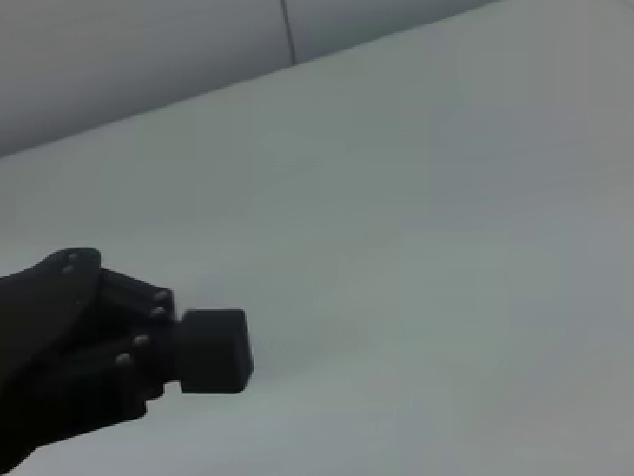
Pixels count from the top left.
Query: Of the two, the spot at pixel [66, 165] and the spot at pixel [33, 473], which is closest to the camera? Reply in plain English.
Result: The closer one is the spot at pixel [33, 473].
Query: Of the spot at pixel [289, 315] and the spot at pixel [403, 63], which lies nearer to the camera? Reply in plain English.
Result: The spot at pixel [289, 315] is closer.
Query: delta depth the spot at pixel [535, 47] vs the spot at pixel [235, 442] (mm)? Roughly is fine. Reply in plain English.
Result: 191 mm behind.
